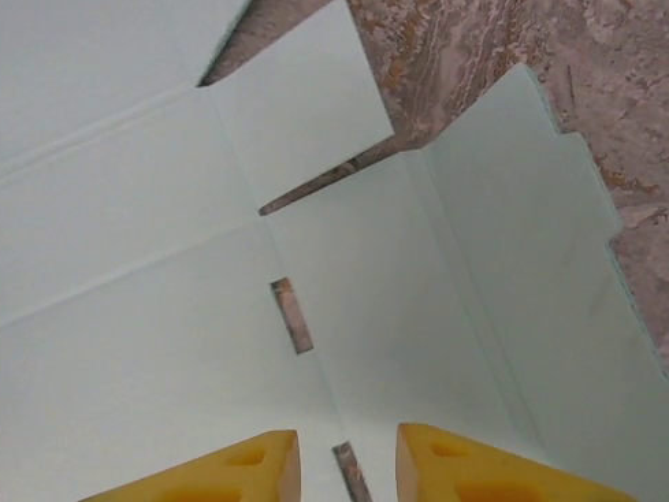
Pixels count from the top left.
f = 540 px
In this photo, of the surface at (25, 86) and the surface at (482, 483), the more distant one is the surface at (25, 86).
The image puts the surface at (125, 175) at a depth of 15.2 cm.
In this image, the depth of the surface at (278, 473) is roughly 7.4 cm.
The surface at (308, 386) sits 14.0 cm from the camera.
